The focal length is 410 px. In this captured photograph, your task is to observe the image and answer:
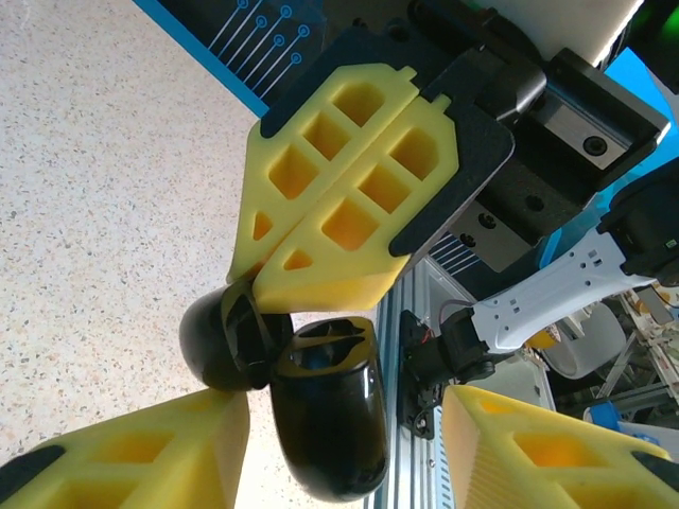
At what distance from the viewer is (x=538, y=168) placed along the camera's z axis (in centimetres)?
12.1

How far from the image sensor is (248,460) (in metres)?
0.37

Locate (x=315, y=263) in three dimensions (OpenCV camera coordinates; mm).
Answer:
(-5, 2, 93)

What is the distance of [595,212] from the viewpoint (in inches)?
29.54

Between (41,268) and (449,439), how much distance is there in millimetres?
352

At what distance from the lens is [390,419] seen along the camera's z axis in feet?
1.75

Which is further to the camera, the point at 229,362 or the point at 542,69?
the point at 542,69

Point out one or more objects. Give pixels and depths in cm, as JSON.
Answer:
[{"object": "blue back rail", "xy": [204, 60], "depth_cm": 64.7}, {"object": "black charging case", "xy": [324, 424], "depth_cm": 7.2}]

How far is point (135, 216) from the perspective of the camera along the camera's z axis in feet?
1.34

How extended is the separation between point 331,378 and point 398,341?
582 millimetres

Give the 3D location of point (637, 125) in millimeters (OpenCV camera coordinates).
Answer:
(75, -32, 103)

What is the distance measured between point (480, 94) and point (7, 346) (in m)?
0.34

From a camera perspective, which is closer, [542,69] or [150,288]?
[542,69]

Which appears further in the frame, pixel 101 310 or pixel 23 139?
pixel 23 139

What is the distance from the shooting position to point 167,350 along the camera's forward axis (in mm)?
364

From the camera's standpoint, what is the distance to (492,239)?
14.3cm

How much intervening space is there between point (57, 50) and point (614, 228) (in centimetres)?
60.3

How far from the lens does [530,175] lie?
121 mm
